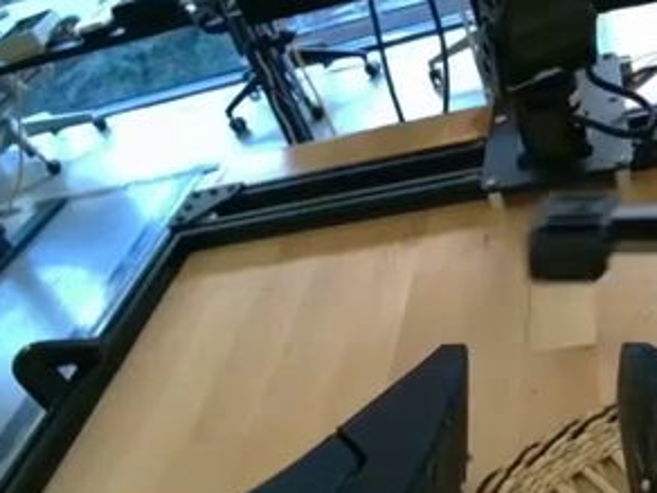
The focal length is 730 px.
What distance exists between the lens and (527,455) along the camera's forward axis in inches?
15.65

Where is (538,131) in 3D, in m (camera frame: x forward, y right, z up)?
(0.582, 0.173, 0.095)

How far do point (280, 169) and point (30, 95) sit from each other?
4.082 meters

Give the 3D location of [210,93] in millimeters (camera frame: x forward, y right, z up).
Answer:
(4258, -625, 846)

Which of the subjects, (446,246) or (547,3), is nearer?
(547,3)

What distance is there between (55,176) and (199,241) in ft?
11.479

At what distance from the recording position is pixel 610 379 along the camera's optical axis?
0.422m

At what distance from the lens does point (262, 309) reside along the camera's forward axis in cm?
64.1

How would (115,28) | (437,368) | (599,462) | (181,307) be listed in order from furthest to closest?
(115,28)
(181,307)
(599,462)
(437,368)

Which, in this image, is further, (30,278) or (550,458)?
(30,278)

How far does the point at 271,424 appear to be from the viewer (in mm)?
517

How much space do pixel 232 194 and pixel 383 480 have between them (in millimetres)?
741

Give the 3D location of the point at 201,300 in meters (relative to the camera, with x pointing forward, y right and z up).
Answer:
(0.692, -0.109, -0.049)

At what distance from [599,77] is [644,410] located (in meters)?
0.601

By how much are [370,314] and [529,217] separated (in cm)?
15.9

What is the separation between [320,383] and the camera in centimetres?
53.0

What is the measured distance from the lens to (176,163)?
359.5 cm

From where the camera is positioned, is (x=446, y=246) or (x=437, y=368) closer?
(x=437, y=368)

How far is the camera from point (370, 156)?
2.519ft

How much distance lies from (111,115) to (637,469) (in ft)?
15.186

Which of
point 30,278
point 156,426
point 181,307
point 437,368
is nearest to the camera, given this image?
point 437,368

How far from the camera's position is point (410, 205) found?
0.678 metres

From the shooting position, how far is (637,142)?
1.902 ft
